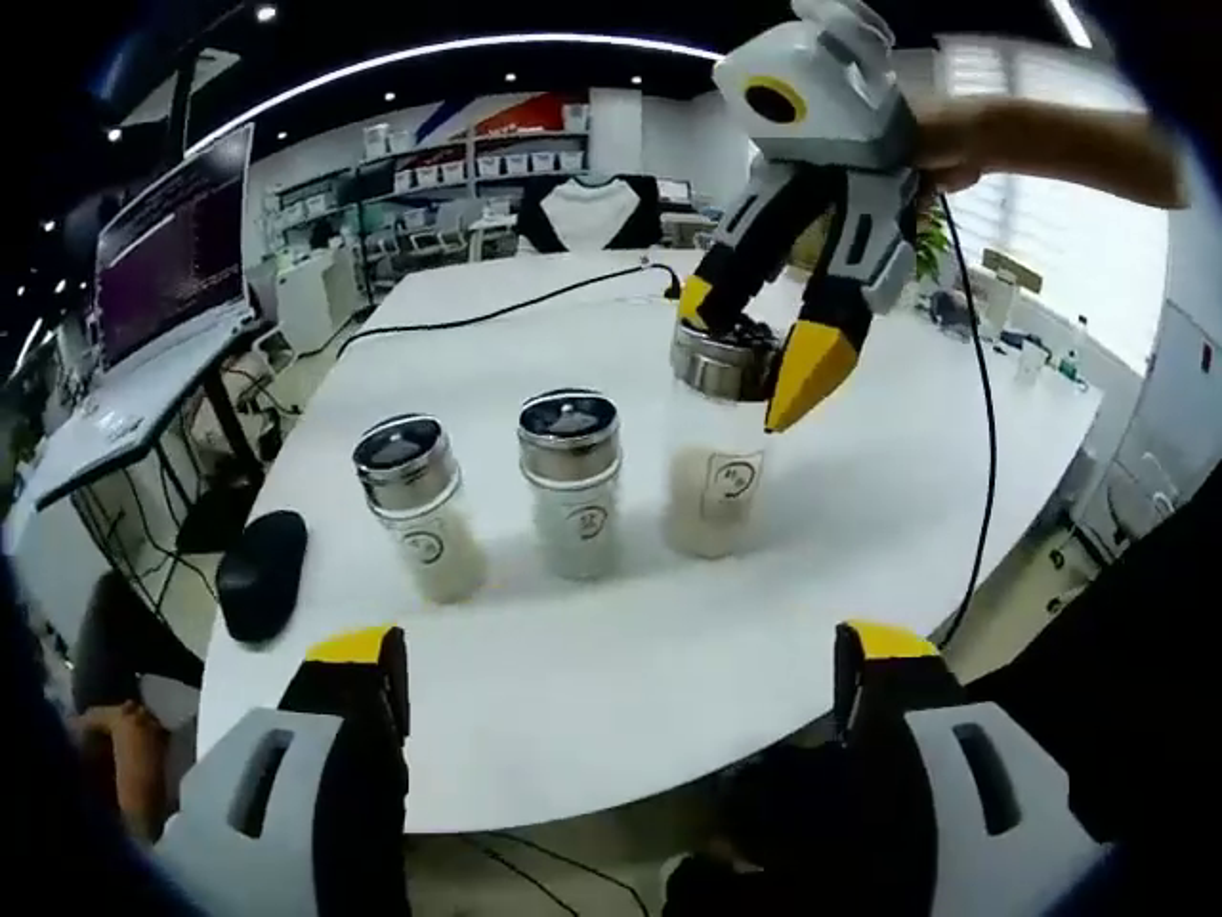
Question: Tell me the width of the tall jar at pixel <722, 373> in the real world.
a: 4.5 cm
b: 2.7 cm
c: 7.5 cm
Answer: a

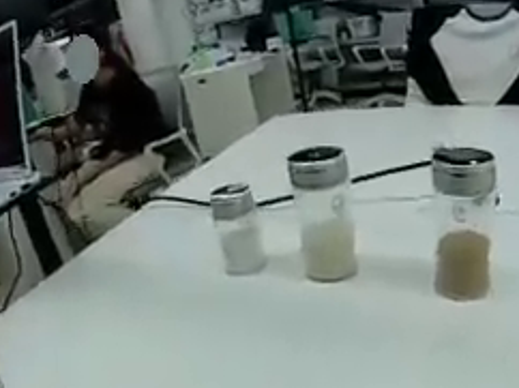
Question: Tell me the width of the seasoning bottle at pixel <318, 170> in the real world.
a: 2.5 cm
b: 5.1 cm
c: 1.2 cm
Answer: b

